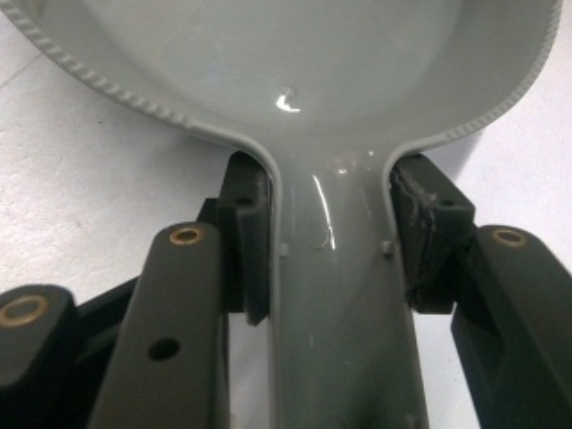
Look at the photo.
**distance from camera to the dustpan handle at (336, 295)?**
3.4 inches

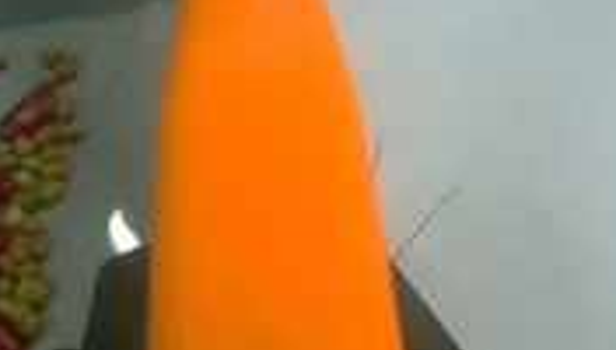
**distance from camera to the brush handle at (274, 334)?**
2.8 inches

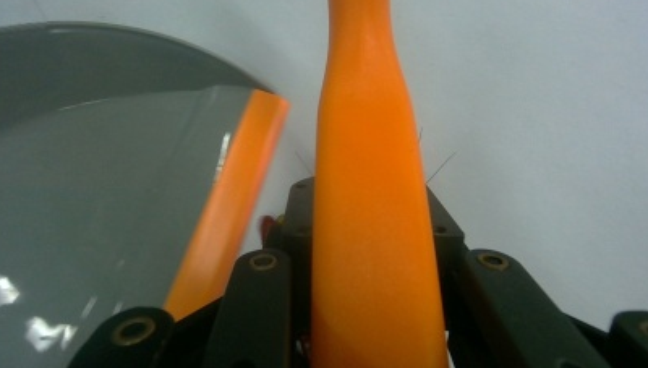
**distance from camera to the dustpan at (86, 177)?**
6.1 inches

